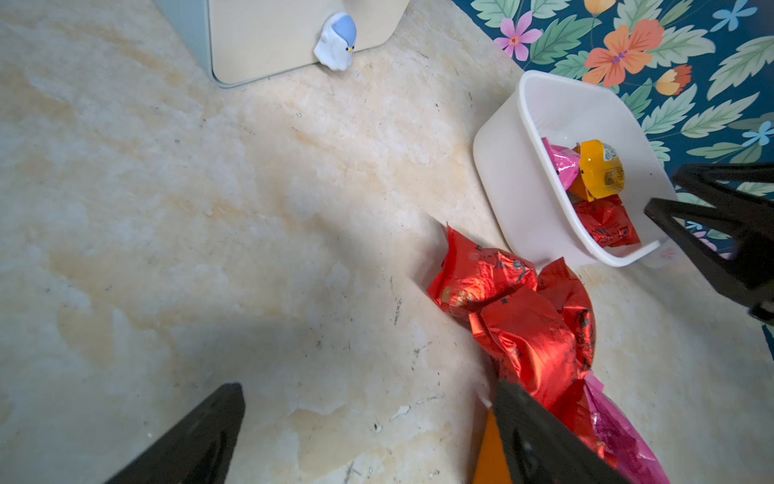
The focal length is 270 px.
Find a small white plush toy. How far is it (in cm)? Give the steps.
Position in the image: (334, 47)
Endpoints: (321, 34), (353, 47)
Apparent size = √((353 − 321)² + (47 − 34)²) = 35 px
True size ≈ 2.2 cm
Depth = focal length × true size / apparent size = 270 × 2.2 / 35 = 17.0 cm
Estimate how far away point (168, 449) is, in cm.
6.4
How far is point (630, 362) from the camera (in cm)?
28.3
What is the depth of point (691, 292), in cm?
41.8
